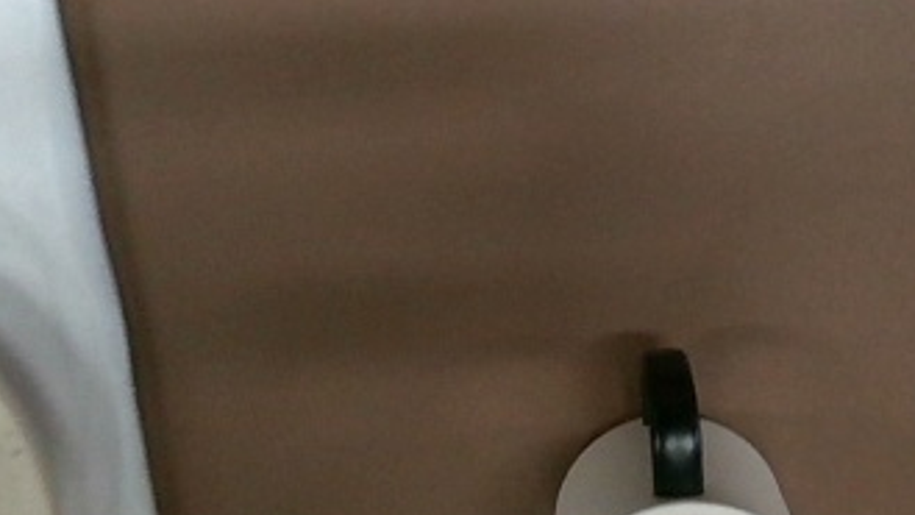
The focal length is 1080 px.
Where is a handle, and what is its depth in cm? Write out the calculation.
Position in the image: (668, 396)
Edges: (662, 352), (682, 495)
Size in pixels = sqrt((682 - 662)**2 + (495 - 352)**2) = 144 px
Actual size ~ 4.9 cm
Depth = focal length * actual size / size in pixels = 1080 * 4.9 / 144 = 36.8 cm
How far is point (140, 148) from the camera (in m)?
0.391
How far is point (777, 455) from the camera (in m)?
0.416
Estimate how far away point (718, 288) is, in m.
0.402
